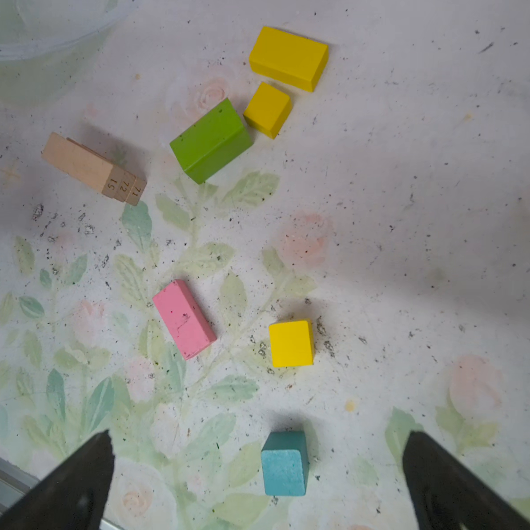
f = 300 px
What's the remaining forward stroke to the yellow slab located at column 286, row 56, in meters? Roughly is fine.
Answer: About 0.24 meters.
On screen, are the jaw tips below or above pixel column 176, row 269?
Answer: Below.
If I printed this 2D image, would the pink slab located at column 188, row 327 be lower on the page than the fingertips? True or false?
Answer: False.
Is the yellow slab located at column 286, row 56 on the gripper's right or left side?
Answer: Right.
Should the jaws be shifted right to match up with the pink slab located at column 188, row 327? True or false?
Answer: False.
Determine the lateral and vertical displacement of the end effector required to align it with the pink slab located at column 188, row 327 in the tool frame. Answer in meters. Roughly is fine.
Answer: Left by 0.06 meters, down by 0.06 meters.
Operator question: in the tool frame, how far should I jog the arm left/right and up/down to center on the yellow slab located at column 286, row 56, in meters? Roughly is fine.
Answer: Right by 0.03 meters, up by 0.13 meters.
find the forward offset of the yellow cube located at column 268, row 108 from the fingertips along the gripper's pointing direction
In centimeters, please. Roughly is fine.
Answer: About 22 centimeters.
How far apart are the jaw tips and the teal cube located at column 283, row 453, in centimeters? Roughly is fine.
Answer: About 14 centimeters.
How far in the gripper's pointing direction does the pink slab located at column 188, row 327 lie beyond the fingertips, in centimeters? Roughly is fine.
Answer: About 15 centimeters.
